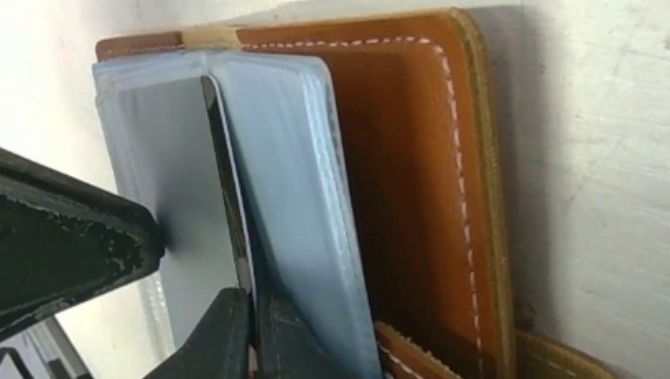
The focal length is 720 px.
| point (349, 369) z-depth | 4.4in |
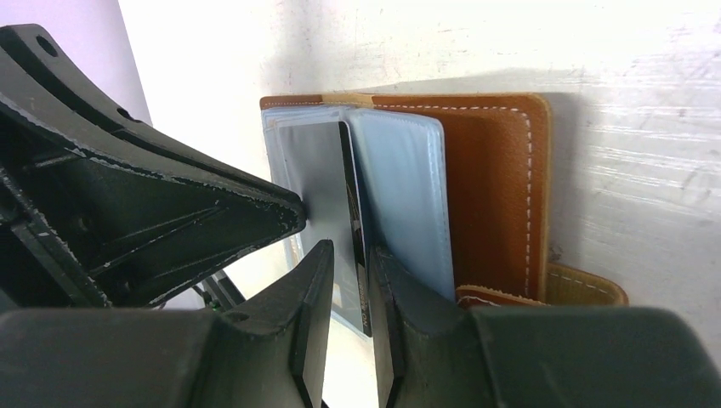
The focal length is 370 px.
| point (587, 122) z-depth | 3.0in |
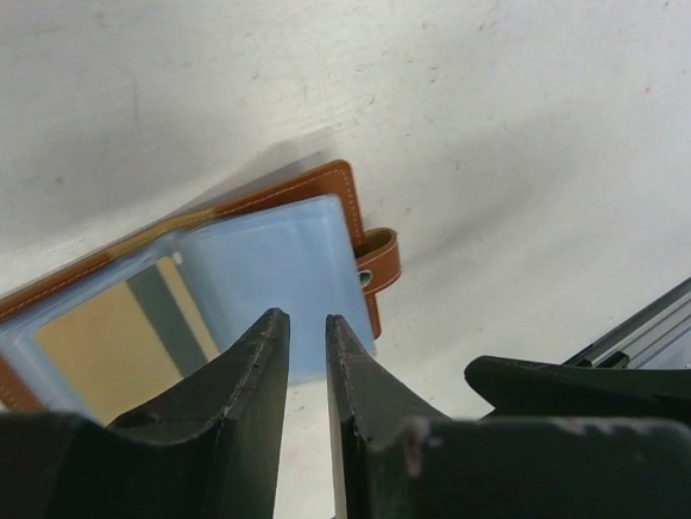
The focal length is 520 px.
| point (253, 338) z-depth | 4.6in |
